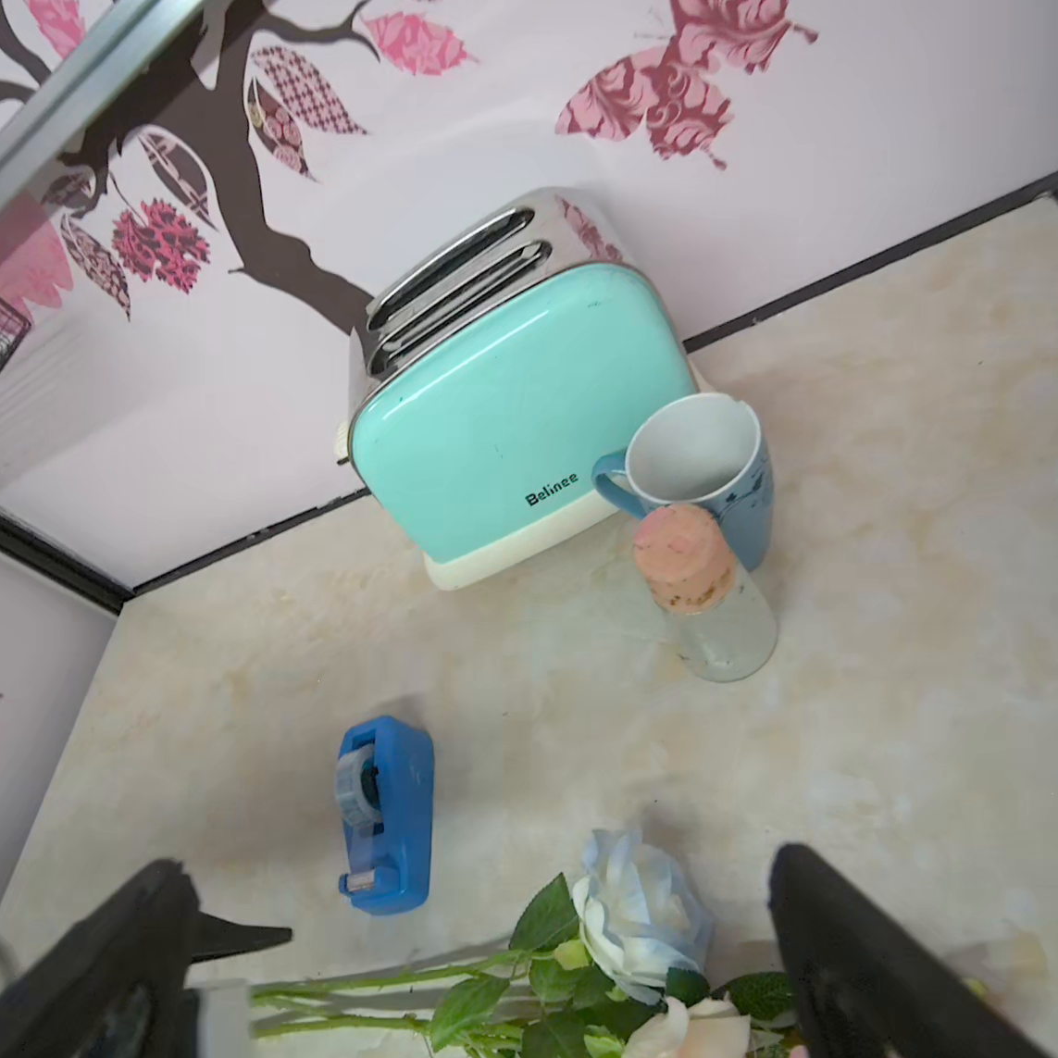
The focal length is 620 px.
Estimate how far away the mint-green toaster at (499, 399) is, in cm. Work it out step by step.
Physical size: about 24.0 cm
Edge pixels: (376, 498), (649, 280)
Size in pixels = sqrt((649 - 376)^2 + (498 - 280)^2) = 349 px
Depth = focal length * physical size / size in pixels = 620 * 24.0 / 349 = 42.6 cm
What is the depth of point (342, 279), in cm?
59.3
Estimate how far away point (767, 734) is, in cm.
37.3
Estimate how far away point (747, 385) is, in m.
0.523
